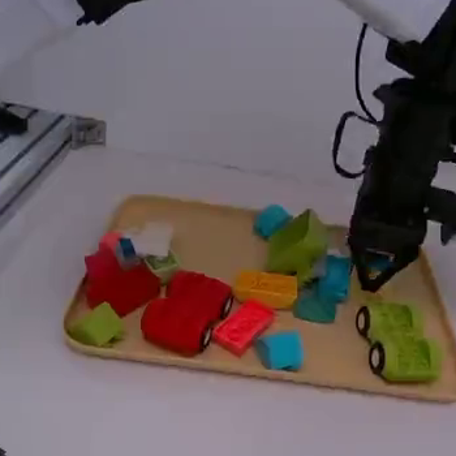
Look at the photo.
1. width of the blue block at column 282, row 348? Round it.
Around 4 centimeters.
2. Check whether the orange block at column 265, row 288 measures more than 1 centimeter from side to side.
Yep.
3. What's the end-to-end length of the orange block at column 265, row 288? Round it.
Around 6 centimeters.
4. What distance is the blue block at column 282, row 348 from the camera at? Round it.
Around 45 centimeters.
